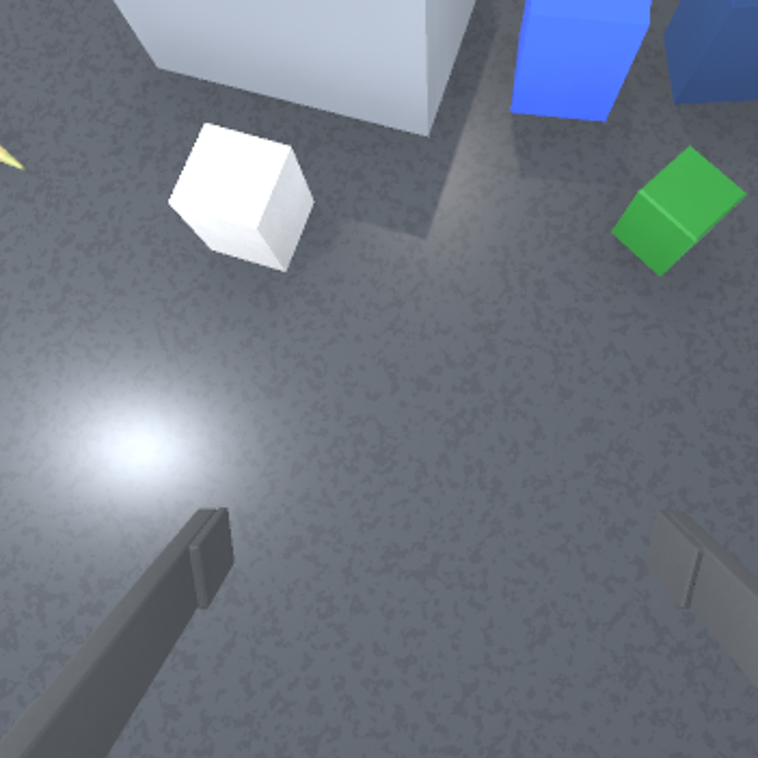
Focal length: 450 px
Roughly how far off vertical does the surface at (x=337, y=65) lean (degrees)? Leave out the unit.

0

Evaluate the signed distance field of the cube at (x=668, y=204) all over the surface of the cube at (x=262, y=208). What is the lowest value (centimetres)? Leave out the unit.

15.0

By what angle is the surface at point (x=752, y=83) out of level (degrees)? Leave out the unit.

90

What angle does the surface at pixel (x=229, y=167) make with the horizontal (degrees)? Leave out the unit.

0

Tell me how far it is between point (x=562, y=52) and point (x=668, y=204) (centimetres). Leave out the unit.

8.5

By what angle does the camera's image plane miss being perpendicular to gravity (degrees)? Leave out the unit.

16

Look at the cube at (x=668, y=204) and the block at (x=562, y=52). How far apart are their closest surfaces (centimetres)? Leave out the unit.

4.7

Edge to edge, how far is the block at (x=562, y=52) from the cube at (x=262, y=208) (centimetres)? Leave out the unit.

11.4

